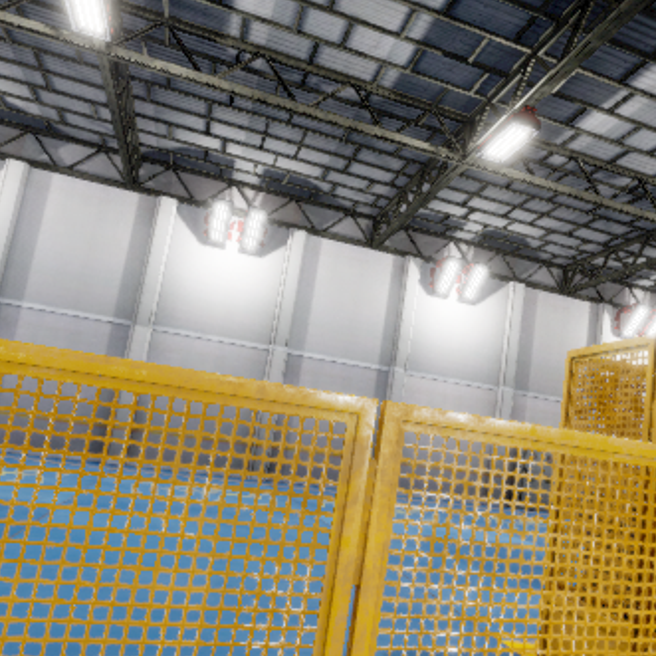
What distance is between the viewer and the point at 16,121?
1992cm

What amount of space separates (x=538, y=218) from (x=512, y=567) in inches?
532

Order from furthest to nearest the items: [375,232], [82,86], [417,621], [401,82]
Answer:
1. [375,232]
2. [82,86]
3. [401,82]
4. [417,621]

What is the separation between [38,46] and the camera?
15582 millimetres

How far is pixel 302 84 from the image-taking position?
1461 centimetres

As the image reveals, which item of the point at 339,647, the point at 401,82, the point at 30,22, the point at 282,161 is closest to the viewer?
the point at 339,647

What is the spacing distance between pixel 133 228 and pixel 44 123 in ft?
11.7

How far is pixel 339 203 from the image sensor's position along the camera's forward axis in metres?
21.3

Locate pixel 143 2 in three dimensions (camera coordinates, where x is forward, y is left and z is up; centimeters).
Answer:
(1316, 339, 623)

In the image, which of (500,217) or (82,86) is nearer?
(82,86)

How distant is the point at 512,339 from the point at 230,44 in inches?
532

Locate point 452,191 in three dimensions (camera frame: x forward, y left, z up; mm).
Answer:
(18682, -3824, 4060)

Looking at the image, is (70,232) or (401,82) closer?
(401,82)

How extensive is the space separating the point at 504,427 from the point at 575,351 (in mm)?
2532

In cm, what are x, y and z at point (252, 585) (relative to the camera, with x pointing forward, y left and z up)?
(580, 63, -233)

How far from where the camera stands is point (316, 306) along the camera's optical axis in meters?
21.0

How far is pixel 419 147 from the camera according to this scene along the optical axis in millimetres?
14066

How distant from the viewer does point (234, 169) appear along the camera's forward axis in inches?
791

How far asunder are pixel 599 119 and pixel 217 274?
12.0 m

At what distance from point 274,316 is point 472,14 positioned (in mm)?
11510

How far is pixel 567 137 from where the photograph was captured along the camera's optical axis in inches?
572

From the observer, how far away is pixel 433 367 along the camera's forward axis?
70.5 feet

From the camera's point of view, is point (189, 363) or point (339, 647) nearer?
point (339, 647)
